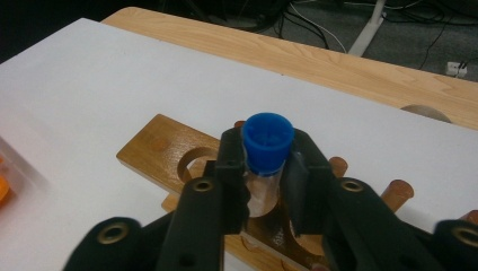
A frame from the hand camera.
camera range to the blue cap: 8 cm
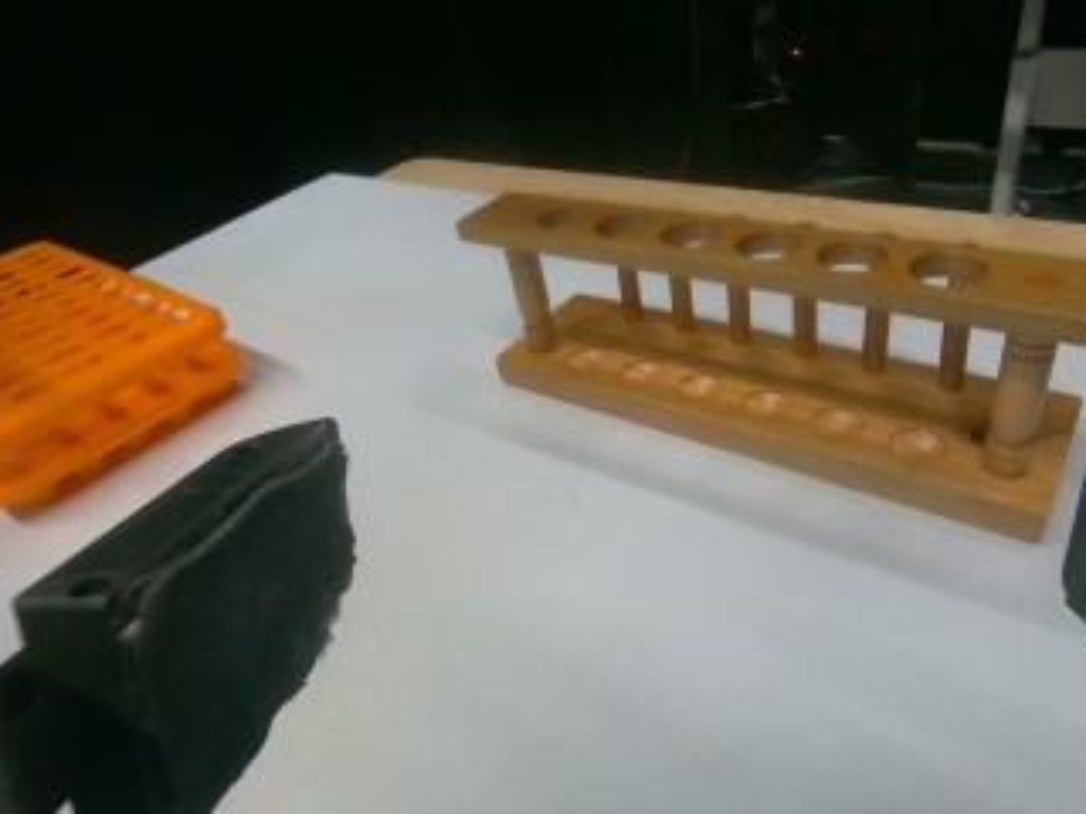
camera range to the wooden rack seen at (934, 435): 27 cm
